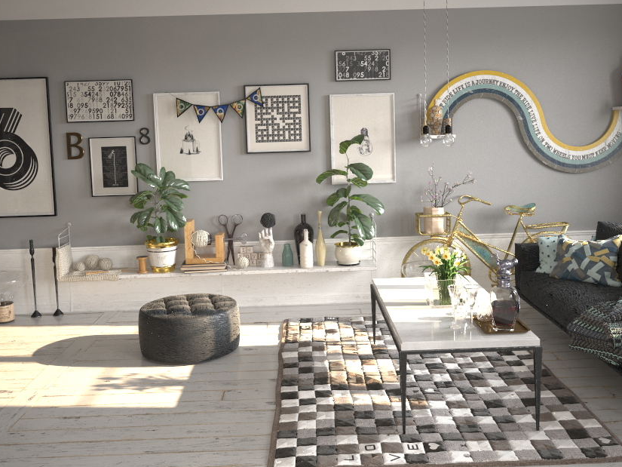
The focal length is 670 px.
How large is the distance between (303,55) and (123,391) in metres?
3.20

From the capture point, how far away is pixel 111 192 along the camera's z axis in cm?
598

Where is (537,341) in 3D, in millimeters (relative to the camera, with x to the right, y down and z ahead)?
(1156, 549, 3448)

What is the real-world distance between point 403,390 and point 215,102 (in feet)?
11.0

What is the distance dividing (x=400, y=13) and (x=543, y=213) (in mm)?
2231

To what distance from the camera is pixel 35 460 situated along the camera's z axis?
342 cm

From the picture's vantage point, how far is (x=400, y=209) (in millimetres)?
6062

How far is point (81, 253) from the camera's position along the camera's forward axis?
6.08m

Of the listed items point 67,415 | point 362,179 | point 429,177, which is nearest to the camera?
point 67,415

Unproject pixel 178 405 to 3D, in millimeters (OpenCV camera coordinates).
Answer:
(-783, 1010, 4021)

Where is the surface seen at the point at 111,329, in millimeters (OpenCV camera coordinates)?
(-1650, 786, 5588)

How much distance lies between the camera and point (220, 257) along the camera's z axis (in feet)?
19.2

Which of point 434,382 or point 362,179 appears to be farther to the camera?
point 362,179

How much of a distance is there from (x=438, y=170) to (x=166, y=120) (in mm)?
2484

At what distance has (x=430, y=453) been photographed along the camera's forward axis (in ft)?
10.9

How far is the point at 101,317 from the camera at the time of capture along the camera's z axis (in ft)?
19.5

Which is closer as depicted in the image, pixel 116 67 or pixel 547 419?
pixel 547 419

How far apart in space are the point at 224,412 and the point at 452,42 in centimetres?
377

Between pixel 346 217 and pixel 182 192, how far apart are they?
1.50 m

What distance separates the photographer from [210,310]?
15.6 feet

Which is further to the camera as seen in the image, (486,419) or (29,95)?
(29,95)

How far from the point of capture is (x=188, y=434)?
365 centimetres

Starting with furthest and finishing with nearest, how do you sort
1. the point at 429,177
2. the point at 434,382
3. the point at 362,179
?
the point at 429,177, the point at 362,179, the point at 434,382
